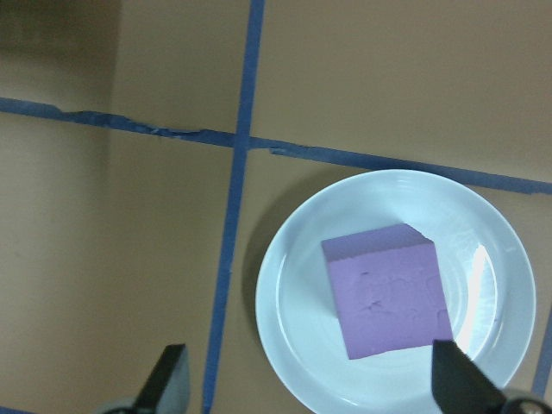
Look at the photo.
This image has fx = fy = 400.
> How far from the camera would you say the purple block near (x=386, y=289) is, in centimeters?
23.3
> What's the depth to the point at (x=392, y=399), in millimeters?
294
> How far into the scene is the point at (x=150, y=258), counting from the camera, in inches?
11.7
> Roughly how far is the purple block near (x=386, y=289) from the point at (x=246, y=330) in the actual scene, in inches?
4.7
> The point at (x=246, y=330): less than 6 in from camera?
Nope
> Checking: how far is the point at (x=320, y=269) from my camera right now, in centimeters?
28.5
